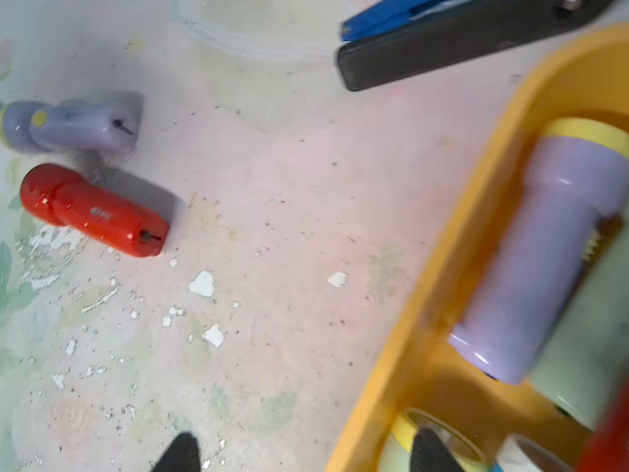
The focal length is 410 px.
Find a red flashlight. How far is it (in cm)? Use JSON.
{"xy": [62, 198], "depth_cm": 31.7}
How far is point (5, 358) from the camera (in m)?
0.352
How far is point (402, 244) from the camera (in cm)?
25.9
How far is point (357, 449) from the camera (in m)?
0.175
